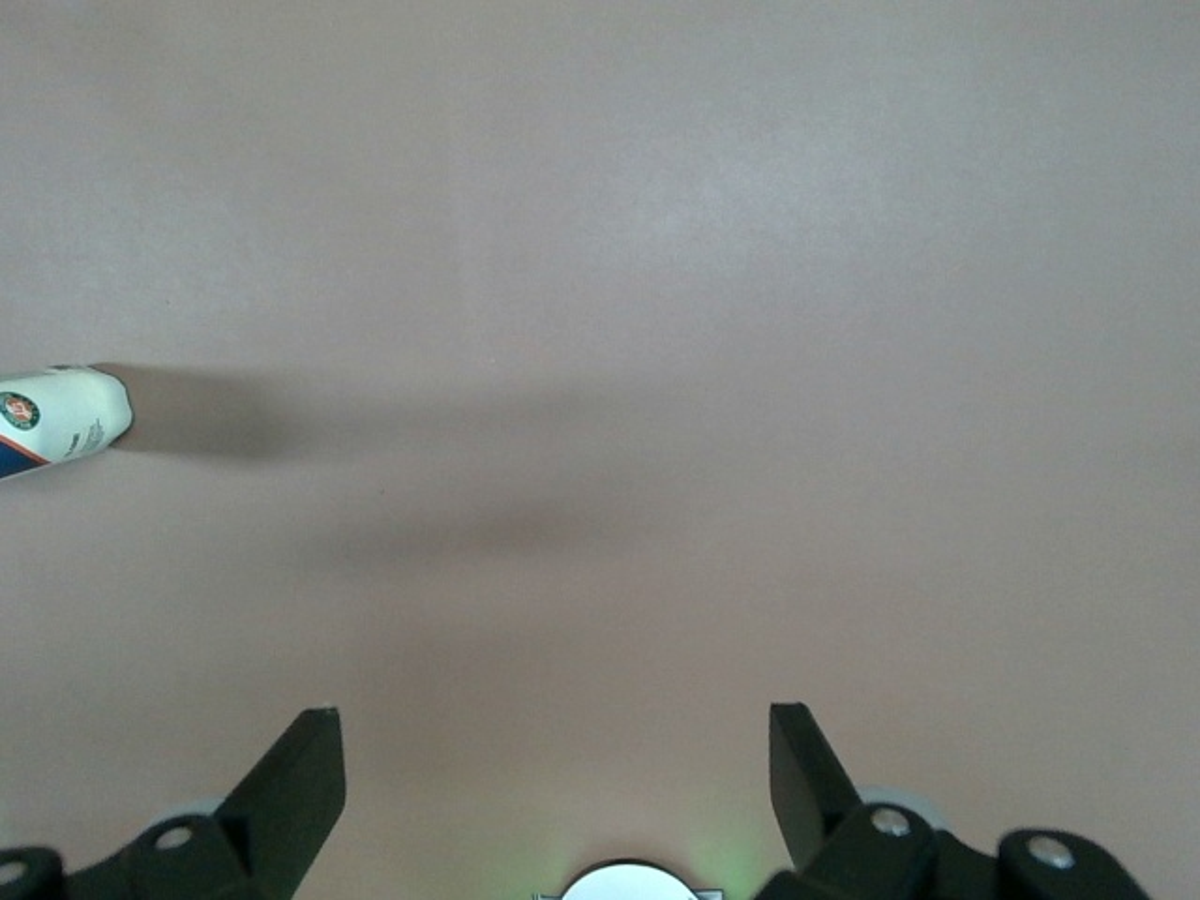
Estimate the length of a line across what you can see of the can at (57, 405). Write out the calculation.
Real span ≈ 7.1 cm
Endpoints: (50, 369), (69, 460)
Span in the image = sqrt((69 - 50)^2 + (460 - 369)^2) = 93 px
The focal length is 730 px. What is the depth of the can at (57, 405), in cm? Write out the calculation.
Depth = focal length * real span / span in the image = 730 * 7.1 / 93 = 55.7 cm
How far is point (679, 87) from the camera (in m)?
0.540
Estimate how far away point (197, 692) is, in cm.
68.0
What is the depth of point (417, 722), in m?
0.680
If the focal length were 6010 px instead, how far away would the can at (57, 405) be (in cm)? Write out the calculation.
Depth = focal length * real span / span in the image = 6010 * 7.1 / 93 = 458.8 cm
